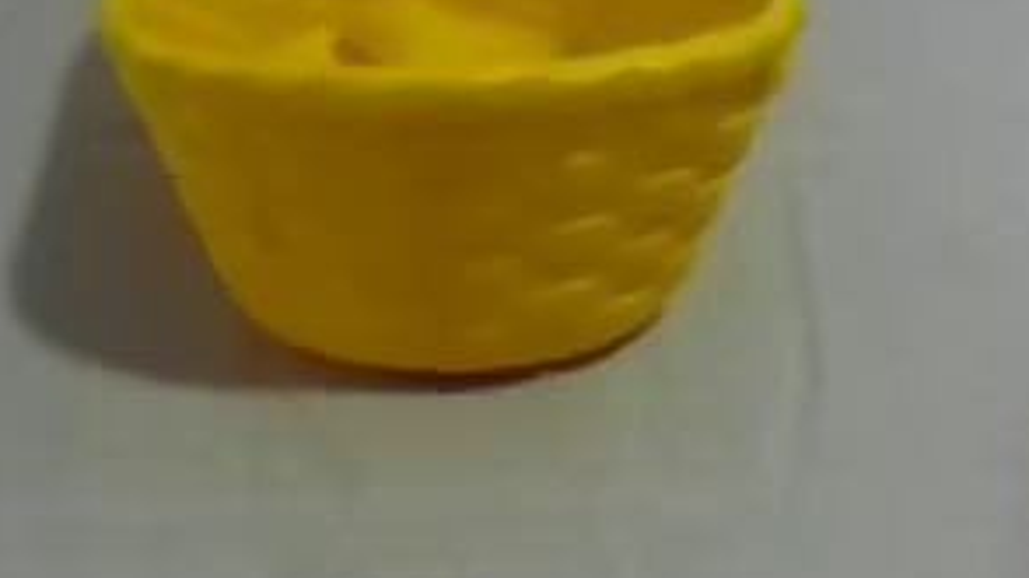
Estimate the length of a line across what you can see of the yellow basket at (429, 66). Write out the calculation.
Real size ≈ 16.3 cm
Opposite edges: (120, 66), (778, 66)
Apparent size = 778 - 120 = 658 px
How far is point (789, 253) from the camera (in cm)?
44.4
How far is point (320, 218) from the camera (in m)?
0.33
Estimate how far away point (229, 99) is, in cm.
30.6
